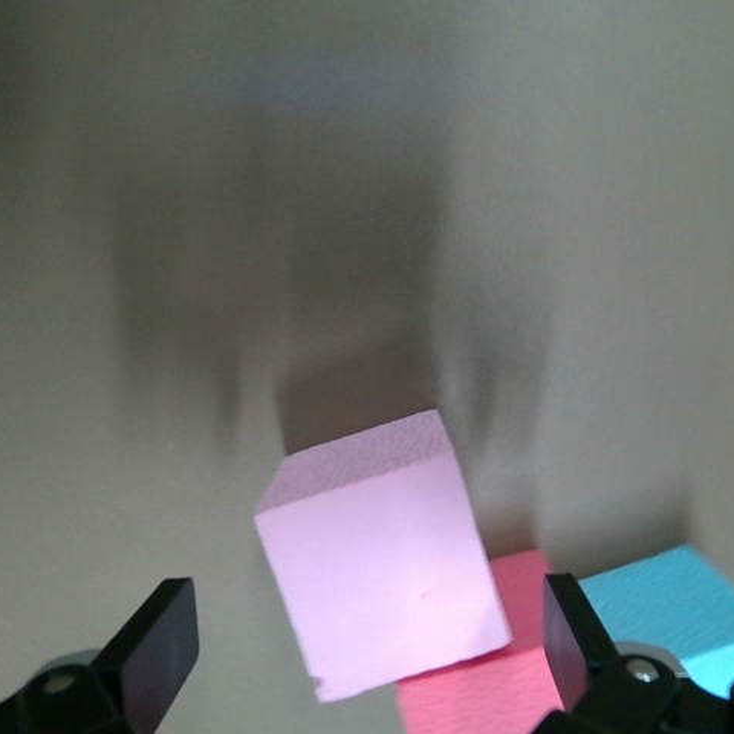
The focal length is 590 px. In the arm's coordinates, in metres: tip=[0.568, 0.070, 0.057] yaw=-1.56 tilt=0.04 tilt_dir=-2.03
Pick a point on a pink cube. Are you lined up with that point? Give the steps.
Pink cube: at (381, 552)
Spot straight below the gripper: (372, 574)
Error right in the picture ≈ 0.003 m
Error up in the picture ≈ 0.006 m
Picture right, in the arm's axes = (cos(yaw), sin(yaw)) = (cos(-1.56), sin(-1.56)) = (0.011, -1.000)
Picture up, in the arm's axes = (-sin(yaw), cos(yaw)) = (1.000, 0.011)
Move = error right · picture right + error up · picture up = 0.003 · (0.011, -1.000) + 0.006 · (1.000, 0.011) = (0.006, -0.003) m
Target = tip + move = (0.568, 0.070) + (0.006, -0.003) = (0.574, 0.067) m
Length of the move = √(0.006² + (-0.003)²) = 0.007 m
Lined up (within 0.02 m)? 0.007 < 0.02, so yes
